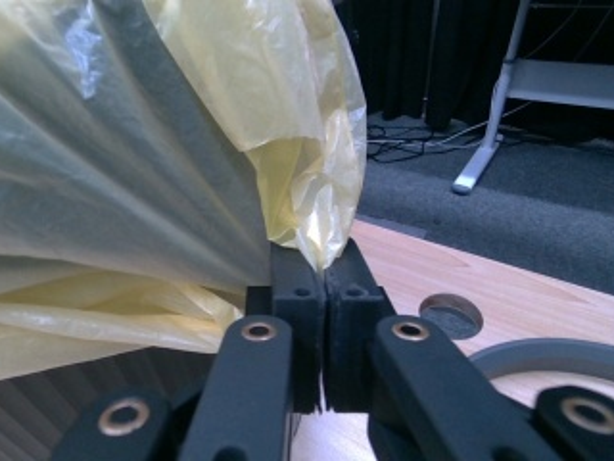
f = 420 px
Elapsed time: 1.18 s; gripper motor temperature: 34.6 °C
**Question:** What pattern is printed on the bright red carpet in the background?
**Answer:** The carpet is not bright red; it is a dark bluish grey with no evident printed pattern.

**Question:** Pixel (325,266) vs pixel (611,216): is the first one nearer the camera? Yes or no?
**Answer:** yes

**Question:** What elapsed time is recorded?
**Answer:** The recorded elapsed time is 1.18 s.

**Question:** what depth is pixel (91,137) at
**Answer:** 0.088 m

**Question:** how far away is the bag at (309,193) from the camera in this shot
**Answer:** 0.105 m

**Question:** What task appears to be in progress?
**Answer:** Gripping a yellow plastic bag

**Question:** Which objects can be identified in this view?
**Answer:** Black gripper, yellow plastic bag, wooden tabletop, grey curved object, metal stand, cables

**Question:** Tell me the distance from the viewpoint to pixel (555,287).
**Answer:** 0.375 m

